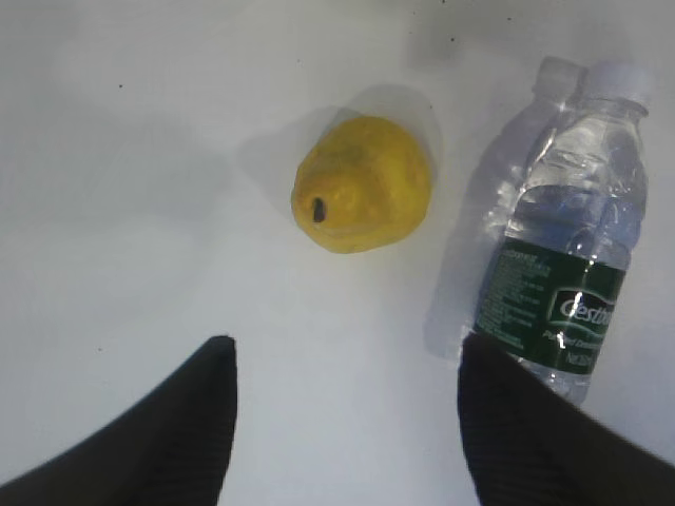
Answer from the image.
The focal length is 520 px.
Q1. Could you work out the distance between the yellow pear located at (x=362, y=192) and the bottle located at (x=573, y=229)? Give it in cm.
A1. 10.4cm

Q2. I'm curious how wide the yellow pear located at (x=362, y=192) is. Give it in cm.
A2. 7.2cm

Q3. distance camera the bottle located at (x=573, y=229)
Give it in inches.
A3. 9.8in

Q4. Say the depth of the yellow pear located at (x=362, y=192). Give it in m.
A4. 0.229m

